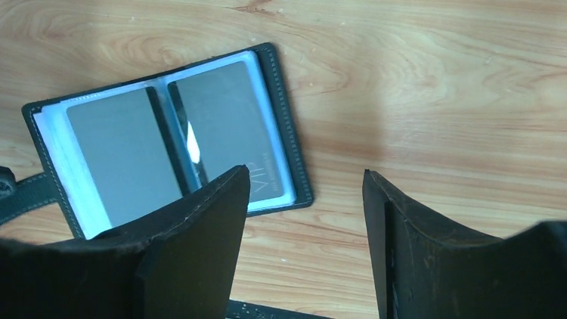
Measured from the gripper's fingertips, the closer of the card holder at pixel (139,137) and the grey credit card at pixel (221,115) is the grey credit card.
The vertical direction in the picture that takes the black closure strap at pixel (27,194) to the card holder at pixel (139,137) is up.
The sideways direction that takes the gripper away from the black closure strap at pixel (27,194) is right.
